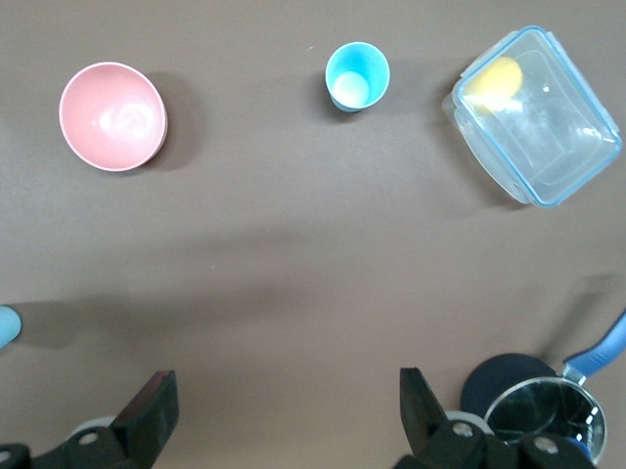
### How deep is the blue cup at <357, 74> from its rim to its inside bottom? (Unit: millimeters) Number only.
65

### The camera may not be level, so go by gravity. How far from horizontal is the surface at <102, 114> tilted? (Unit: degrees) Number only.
28

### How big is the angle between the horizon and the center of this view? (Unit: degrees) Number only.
82

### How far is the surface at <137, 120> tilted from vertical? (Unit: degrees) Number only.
88

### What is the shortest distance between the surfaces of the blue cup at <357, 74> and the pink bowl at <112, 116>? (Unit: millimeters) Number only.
210

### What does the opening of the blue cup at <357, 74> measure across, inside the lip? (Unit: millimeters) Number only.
71

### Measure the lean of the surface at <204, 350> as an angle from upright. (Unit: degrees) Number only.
90

